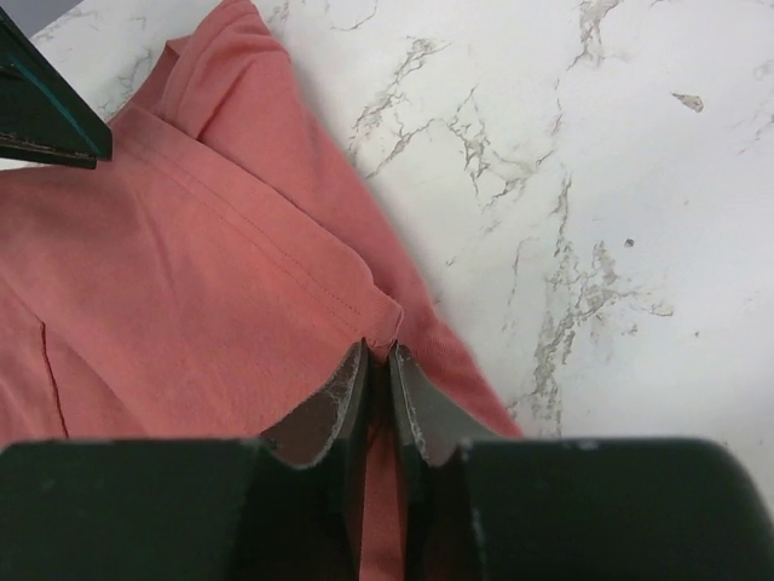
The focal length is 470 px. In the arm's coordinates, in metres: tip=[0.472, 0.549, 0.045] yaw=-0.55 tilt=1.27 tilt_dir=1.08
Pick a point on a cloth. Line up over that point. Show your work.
Cloth: pixel (189, 283)
Where the gripper would land: (380, 359)
Error right in the image ≈ -0.077 m
Error up in the image ≈ 0.036 m
Image right, in the arm's axes = (cos(yaw), sin(yaw)) = (cos(-0.55), sin(-0.55)) = (0.853, -0.523)
Image up, in the arm's axes = (-sin(yaw), cos(yaw)) = (0.523, 0.853)
Move = error right · image right + error up · image up = -0.077 · (0.853, -0.523) + 0.036 · (0.523, 0.853) = (-0.047, 0.071) m
New position = tip + move = (0.472, 0.549) + (-0.047, 0.071) = (0.425, 0.620) m
Distance to move = √((-0.047)² + 0.071²) = 0.085 m
Lined up before the move (within 0.02 m)? 0.085 ≥ 0.02, so no
